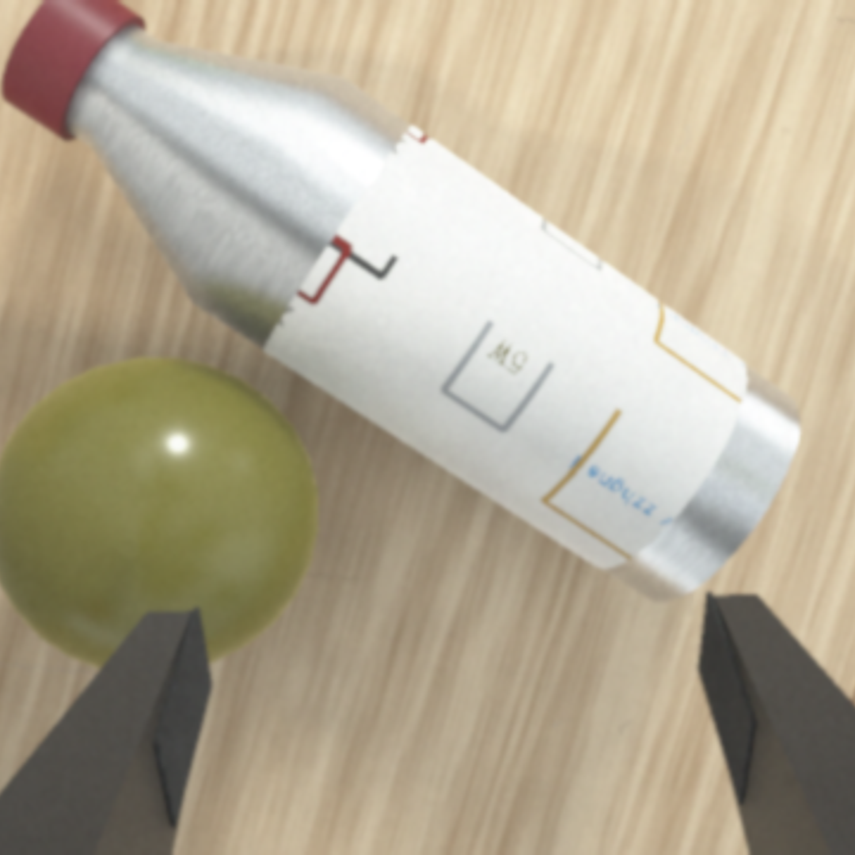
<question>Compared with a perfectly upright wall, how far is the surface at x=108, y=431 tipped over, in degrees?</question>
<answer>51</answer>
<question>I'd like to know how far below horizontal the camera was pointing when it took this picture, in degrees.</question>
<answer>82</answer>
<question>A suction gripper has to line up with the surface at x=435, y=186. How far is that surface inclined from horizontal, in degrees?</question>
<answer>41</answer>
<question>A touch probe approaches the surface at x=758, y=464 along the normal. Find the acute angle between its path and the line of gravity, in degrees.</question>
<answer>19</answer>
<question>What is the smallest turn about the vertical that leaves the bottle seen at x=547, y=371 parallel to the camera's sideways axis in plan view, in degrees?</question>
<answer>34</answer>
